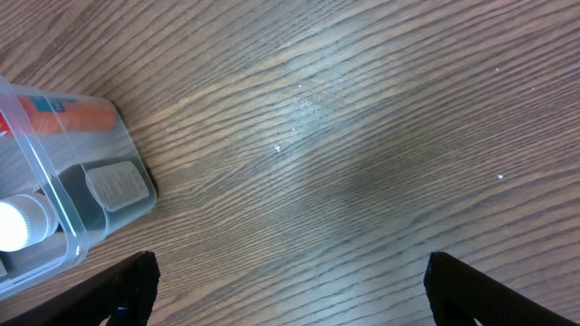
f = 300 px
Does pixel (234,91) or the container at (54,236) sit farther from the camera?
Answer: pixel (234,91)
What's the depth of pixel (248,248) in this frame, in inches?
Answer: 10.4
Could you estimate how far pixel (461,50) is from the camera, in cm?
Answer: 20.8
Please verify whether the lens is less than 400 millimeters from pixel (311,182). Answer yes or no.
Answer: Yes.
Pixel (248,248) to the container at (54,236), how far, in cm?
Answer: 14.1
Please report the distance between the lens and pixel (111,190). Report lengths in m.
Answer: 0.218
